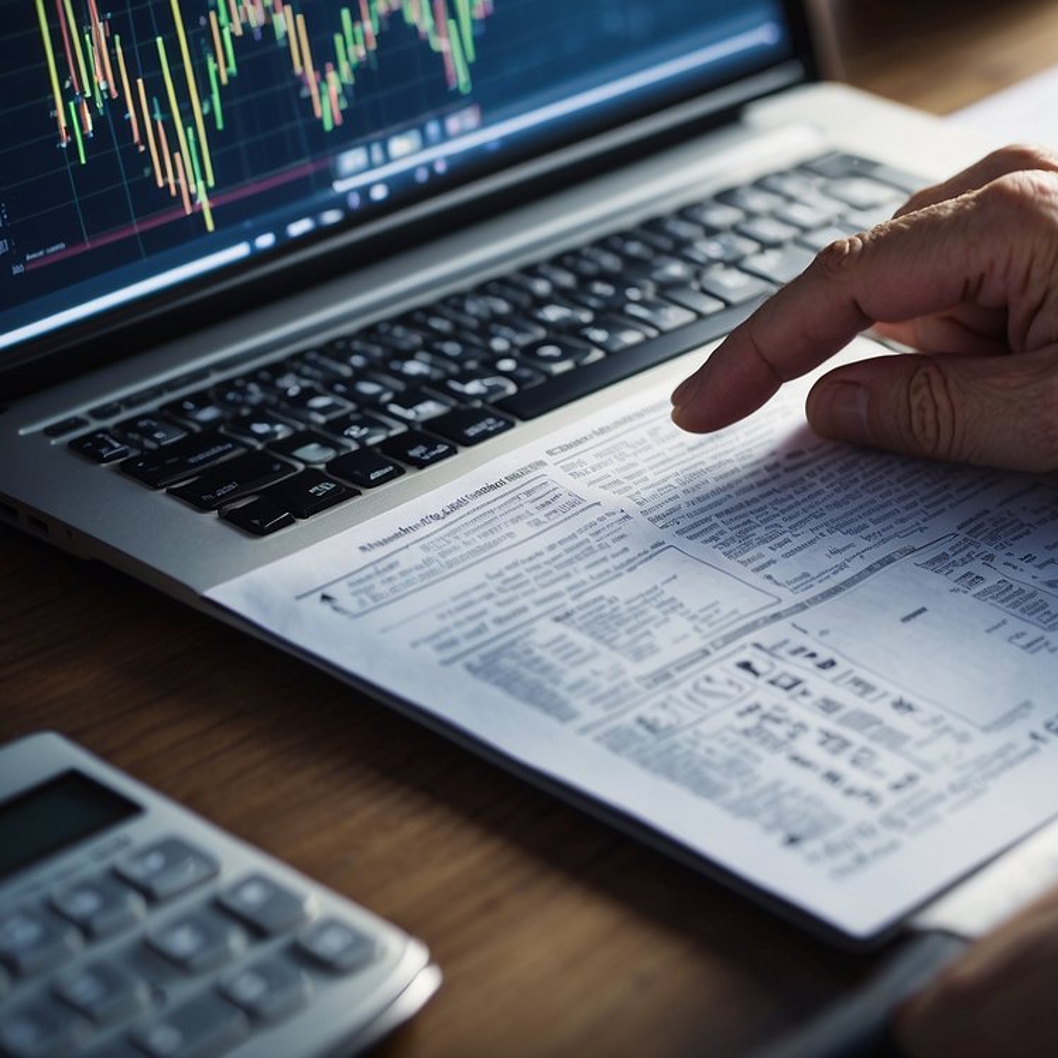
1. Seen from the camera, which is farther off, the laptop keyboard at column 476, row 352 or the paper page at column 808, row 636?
the laptop keyboard
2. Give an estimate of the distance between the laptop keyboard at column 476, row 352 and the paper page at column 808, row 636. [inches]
around 6.3 inches
